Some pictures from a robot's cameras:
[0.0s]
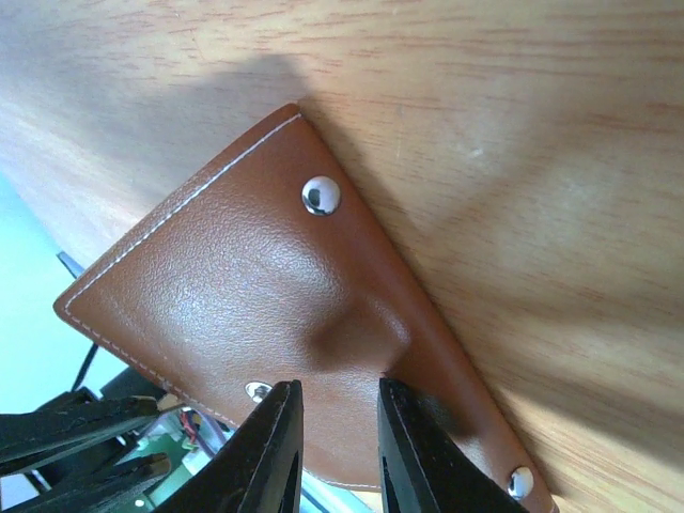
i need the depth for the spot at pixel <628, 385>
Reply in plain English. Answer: The spot at pixel <628, 385> sits 2.5 in from the camera.
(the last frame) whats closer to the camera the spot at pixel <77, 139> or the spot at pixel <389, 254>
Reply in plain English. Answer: When the spot at pixel <77, 139> and the spot at pixel <389, 254> are compared by distance to the camera, the closer is the spot at pixel <389, 254>.
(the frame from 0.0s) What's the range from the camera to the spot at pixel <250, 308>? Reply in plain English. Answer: The range from the camera to the spot at pixel <250, 308> is 3.6 in.
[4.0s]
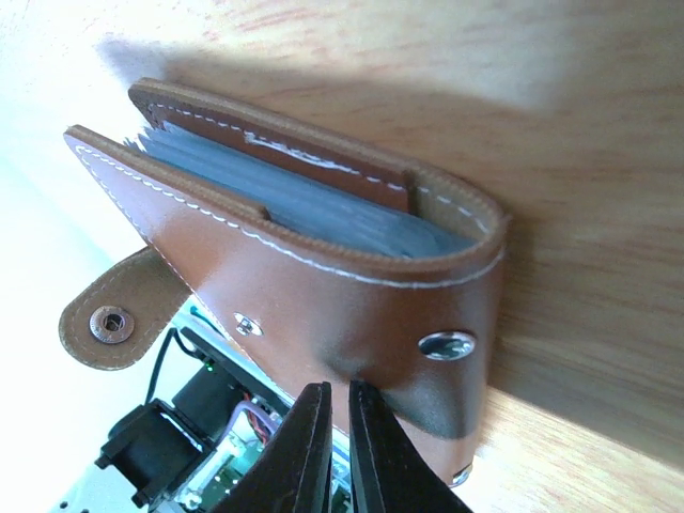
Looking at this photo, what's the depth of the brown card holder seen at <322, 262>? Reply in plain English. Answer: The distance between the lens and the brown card holder seen at <322, 262> is 1.9 in.
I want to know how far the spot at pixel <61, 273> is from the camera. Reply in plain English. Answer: Seen from the camera, the spot at pixel <61, 273> lies at a depth of 24.0 in.
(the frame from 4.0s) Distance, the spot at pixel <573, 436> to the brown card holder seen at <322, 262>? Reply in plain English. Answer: The distance separating the spot at pixel <573, 436> and the brown card holder seen at <322, 262> is roughly 2.2 in.
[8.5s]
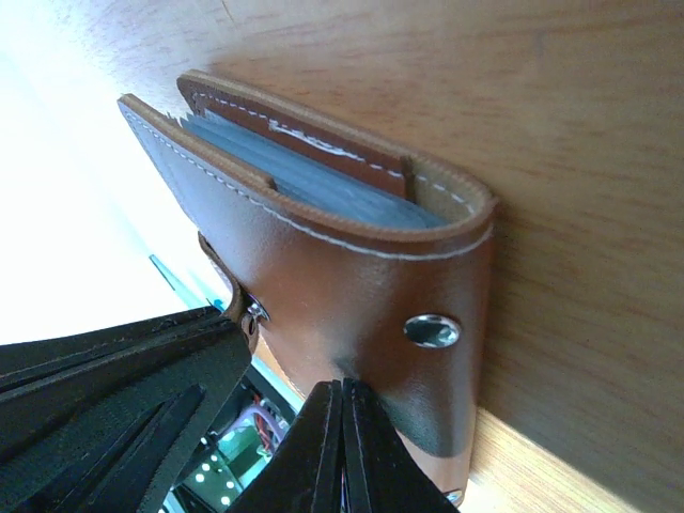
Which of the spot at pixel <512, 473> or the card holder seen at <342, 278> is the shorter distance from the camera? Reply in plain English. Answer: Looking at the spot at pixel <512, 473> and the card holder seen at <342, 278>, the camera sits closer to the card holder seen at <342, 278>.
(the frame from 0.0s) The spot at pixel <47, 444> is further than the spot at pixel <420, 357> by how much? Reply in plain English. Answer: The spot at pixel <47, 444> is more remote from the camera than the spot at pixel <420, 357> by 1.1 in.
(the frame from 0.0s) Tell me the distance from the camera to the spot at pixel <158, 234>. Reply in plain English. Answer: The distance between the camera and the spot at pixel <158, 234> comes out to 3.4 in.
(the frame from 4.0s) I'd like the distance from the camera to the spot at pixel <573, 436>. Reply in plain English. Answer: The spot at pixel <573, 436> is at a depth of 2.8 in.
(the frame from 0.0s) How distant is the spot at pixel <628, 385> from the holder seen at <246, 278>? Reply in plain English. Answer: A straight line from the holder seen at <246, 278> to the spot at pixel <628, 385> would be 2.7 in long.
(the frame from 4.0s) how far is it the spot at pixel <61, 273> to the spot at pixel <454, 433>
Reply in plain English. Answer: The real-world distance between the spot at pixel <61, 273> and the spot at pixel <454, 433> is approximately 26.9 in.
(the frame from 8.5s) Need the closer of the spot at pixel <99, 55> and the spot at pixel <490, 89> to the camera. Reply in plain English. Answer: Comparing the spot at pixel <99, 55> and the spot at pixel <490, 89>, the smaller distance from the camera belongs to the spot at pixel <490, 89>.
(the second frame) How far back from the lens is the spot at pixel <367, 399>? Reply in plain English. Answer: The distance between the lens and the spot at pixel <367, 399> is 3.2 in.
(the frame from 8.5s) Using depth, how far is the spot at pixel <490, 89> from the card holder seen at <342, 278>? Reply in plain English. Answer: The segment joining the spot at pixel <490, 89> and the card holder seen at <342, 278> has a length of 1.1 in.
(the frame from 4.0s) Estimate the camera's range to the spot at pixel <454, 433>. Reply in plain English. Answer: The z-distance from the camera to the spot at pixel <454, 433> is 2.9 in.
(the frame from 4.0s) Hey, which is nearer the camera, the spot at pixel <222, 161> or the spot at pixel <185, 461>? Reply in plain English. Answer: Comparing the spot at pixel <222, 161> and the spot at pixel <185, 461>, the smaller distance from the camera belongs to the spot at pixel <222, 161>.
